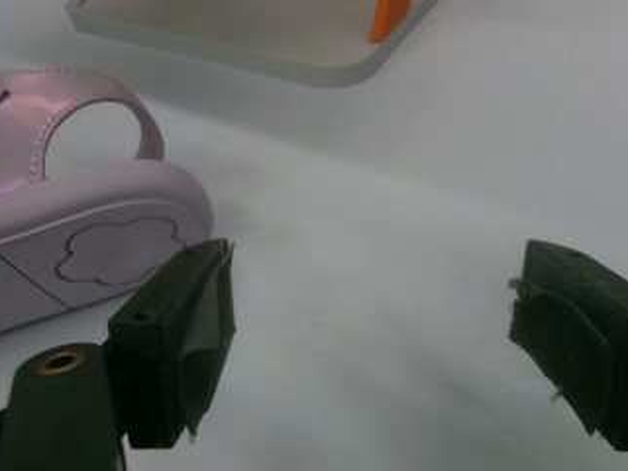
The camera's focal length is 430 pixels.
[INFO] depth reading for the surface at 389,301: 0.144 metres.
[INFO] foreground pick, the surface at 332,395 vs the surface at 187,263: The surface at 187,263.
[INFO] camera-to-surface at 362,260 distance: 0.156 metres.
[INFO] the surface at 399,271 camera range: 0.151 metres.
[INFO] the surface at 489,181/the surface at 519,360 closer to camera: The surface at 519,360.
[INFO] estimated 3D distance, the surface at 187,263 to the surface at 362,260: 0.083 metres.
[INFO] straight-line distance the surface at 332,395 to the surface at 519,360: 0.057 metres.
